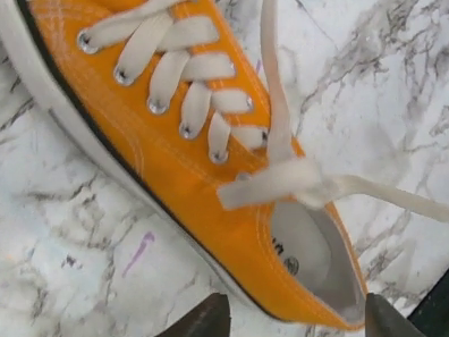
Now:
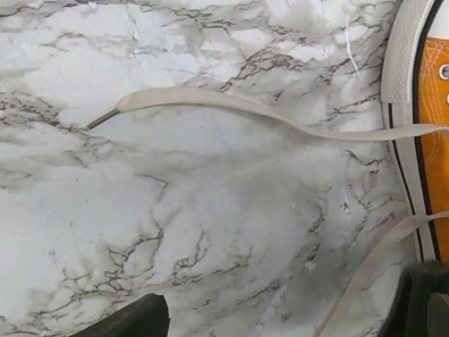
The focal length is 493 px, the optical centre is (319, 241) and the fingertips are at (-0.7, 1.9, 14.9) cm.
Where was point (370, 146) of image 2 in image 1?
[64, 171]
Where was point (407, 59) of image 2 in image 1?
[22, 44]
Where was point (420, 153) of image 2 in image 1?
[123, 163]
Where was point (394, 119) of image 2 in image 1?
[68, 129]
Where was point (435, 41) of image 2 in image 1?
[44, 2]
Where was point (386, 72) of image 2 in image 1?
[19, 65]
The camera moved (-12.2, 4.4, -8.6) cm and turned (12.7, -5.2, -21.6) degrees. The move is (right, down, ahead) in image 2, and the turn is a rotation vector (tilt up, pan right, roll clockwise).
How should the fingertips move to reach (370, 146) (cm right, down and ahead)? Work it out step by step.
In image 1: (64, 171)
Lens distortion: small
With the camera's turn undone = (64, 171) rotated by (-12.7, 5.2, 21.6) degrees = (144, 204)
Shift in x = 144 - 370 = -226 px
Pixels from centre = 144 - 319 = -175 px
Depth = (focal length * move right - pixels from centre * move ahead) / shift = (493 * (-12.2) - (-175) * (-8.6)) / (-226) = (-6014.6 - 1505) / (-226) = -7519.6 / (-226) = 33.3 cm
Right of the camera = (x - centre x) * depth / focal length = (370 - 319) * 33.3 / 493 = 3.4 cm
Down from the camera = (y - centre y) * depth / focal length = (146 - 241) * 33.3 / 493 = -6.4 cm
Offset = (right, down, depth) - fingertips = (3.4, -6.4, 33.3) - (-0.7, 1.9, 14.9) = (4.1, -8.3, 18.4) cm
Between the fingers? no
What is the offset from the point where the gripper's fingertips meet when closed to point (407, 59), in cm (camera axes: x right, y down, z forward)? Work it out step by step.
In image 1: (22, 44)
Lens distortion: small
With the camera's turn undone = (22, 44) rotated by (-12.7, 5.2, 21.6) degrees = (161, 90)
Shift in x = 161 - 407 = -246 px
Pixels from centre = 161 - 319 = -158 px
Depth = (focal length * move right - pixels from centre * move ahead) / shift = (493 * (-12.2) - (-158) * (-8.6)) / (-246) = (-6014.6 - 1358.8) / (-246) = -7373.4 / (-246) = 30.0 cm
Right of the camera = (x - centre x) * depth / focal length = (407 - 319) * 30.0 / 493 = 5.4 cm
Down from the camera = (y - centre y) * depth / focal length = (59 - 241) * 30.0 / 493 = -11.1 cm
Offset = (right, down, depth) - fingertips = (5.4, -11.1, 30.0) - (-0.7, 1.9, 14.9) = (6.1, -13.0, 15.1) cm
Between the fingers? no
